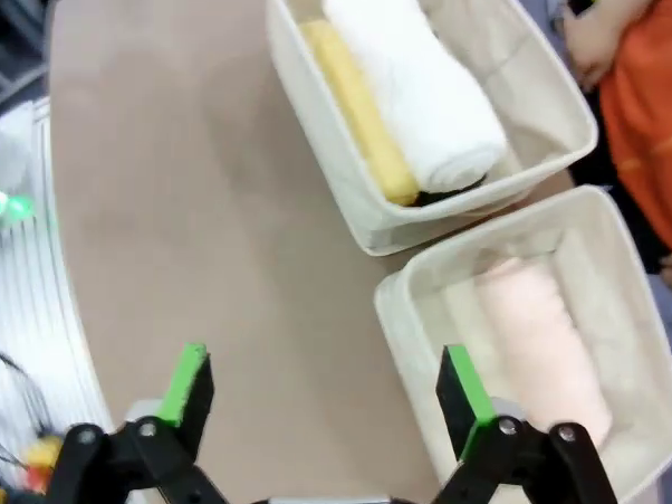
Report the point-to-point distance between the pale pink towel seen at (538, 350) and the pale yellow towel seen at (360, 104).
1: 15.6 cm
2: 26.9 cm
2
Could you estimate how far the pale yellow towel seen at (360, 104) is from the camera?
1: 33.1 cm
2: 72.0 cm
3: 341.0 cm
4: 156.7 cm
1
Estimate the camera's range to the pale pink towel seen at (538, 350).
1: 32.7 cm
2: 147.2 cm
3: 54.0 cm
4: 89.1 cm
1
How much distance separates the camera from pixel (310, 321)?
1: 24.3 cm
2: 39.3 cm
2
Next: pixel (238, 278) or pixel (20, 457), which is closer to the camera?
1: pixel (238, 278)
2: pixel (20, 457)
1
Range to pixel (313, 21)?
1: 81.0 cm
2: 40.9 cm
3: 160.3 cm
2
